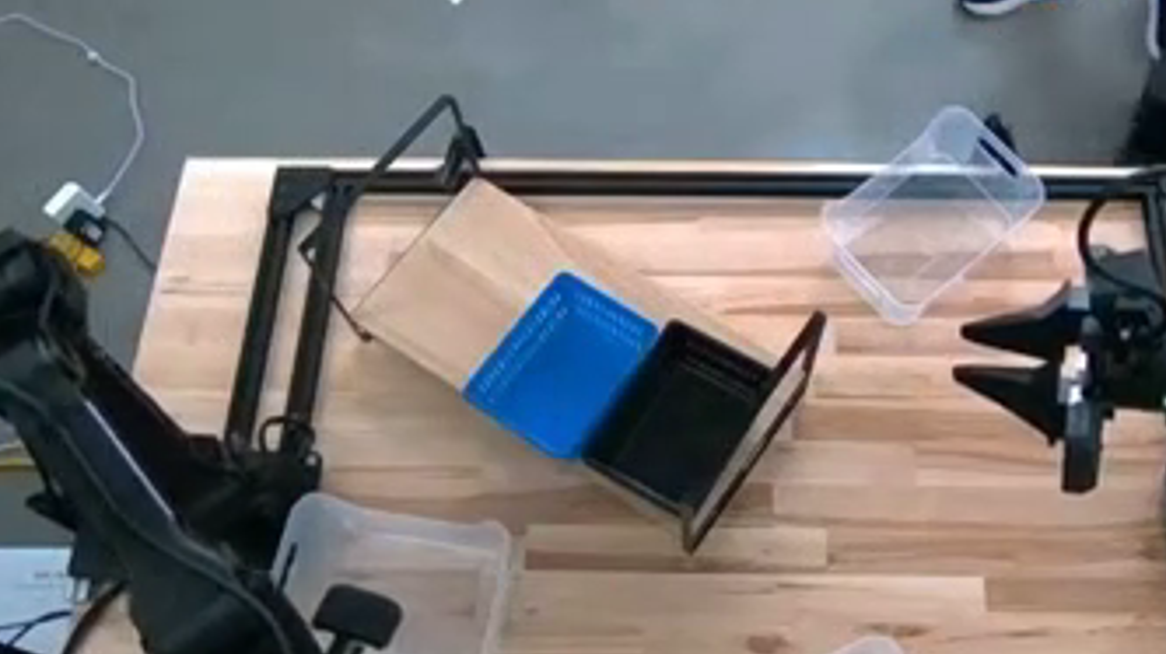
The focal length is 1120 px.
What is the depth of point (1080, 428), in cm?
65.6
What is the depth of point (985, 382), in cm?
73.4
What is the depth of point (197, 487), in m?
0.887
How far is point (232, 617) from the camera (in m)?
0.679
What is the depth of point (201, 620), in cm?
67.6
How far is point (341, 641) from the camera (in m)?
0.864
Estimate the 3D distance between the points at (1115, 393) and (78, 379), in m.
0.638
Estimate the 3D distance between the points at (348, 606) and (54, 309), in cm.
31.7
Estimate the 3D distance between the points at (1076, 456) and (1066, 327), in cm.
12.3
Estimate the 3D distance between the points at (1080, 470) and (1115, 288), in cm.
11.1
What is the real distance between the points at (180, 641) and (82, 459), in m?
0.124
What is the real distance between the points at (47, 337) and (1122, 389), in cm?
65.9
